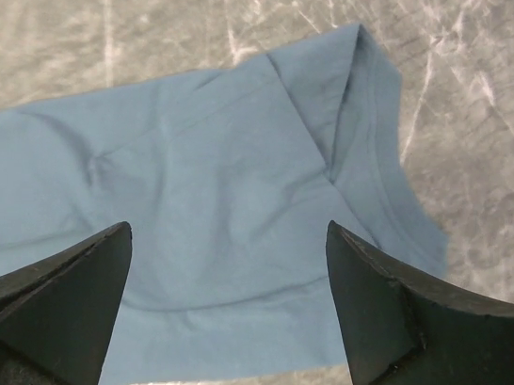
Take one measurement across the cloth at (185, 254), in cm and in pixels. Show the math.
True size ≈ 27.0 cm
Opposite edges: (143, 83), (216, 378)
Apparent size = √((216 - 143)² + (378 - 83)²) = 304 px
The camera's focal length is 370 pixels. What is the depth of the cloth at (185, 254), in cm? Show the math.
Depth = focal length · true size / apparent size = 370 · 27.0 / 304 = 32.9 cm
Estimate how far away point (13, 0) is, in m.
0.35
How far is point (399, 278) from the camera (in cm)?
8.9
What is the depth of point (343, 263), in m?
0.12
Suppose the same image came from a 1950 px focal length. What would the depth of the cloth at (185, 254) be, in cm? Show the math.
Depth = focal length · true size / apparent size = 1950 · 27.0 / 304 = 173.2 cm
